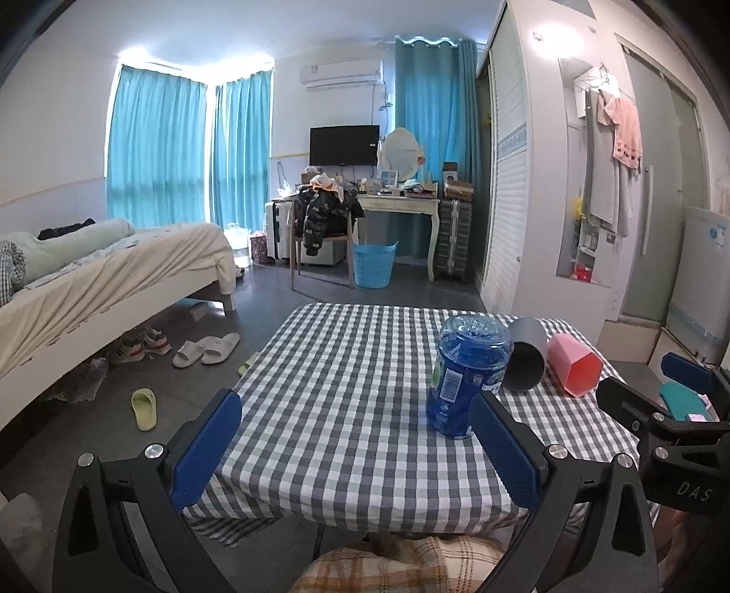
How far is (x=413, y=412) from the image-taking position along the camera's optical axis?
28.9 centimetres

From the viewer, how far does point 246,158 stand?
2998 millimetres

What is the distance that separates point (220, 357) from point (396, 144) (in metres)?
2.397

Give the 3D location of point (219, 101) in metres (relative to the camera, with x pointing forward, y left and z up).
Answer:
(2.707, 1.863, 2.913)

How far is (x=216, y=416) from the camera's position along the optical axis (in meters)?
0.084

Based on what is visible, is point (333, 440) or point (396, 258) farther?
point (396, 258)

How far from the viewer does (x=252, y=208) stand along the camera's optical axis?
10.626 ft

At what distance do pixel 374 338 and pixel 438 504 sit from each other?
0.283 meters

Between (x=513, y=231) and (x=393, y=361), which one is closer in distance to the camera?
(x=393, y=361)

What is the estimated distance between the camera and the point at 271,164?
2.896m

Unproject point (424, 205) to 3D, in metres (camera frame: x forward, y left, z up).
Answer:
(2.211, -0.586, 0.903)

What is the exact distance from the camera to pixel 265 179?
3.059 meters

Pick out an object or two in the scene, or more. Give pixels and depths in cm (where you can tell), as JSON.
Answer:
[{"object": "blue basket", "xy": [373, 265], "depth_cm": 212.4}, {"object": "floor", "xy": [199, 392], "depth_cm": 101.9}, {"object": "bed", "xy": [114, 269]}]

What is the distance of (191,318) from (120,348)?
563 millimetres

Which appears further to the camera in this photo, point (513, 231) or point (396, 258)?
point (396, 258)

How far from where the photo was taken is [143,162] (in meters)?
2.076

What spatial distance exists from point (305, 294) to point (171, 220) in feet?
7.152

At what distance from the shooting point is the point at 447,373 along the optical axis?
234mm
